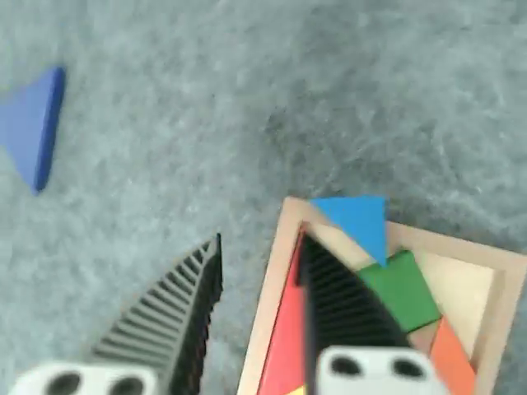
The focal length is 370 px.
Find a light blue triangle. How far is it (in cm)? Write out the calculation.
Location: (358, 220)
Opposite edges: (347, 233), (378, 196)
Size in the image = √((378 - 347)² + (233 - 196)²) = 48 px
Physical size ≈ 2.3 cm
Distance = focal length · physical size / size in the image = 370 · 2.3 / 48 = 17.7 cm
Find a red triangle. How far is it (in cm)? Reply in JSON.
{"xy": [284, 330], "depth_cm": 19.0}
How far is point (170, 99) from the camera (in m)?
0.196
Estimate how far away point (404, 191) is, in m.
0.192
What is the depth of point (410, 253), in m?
0.185
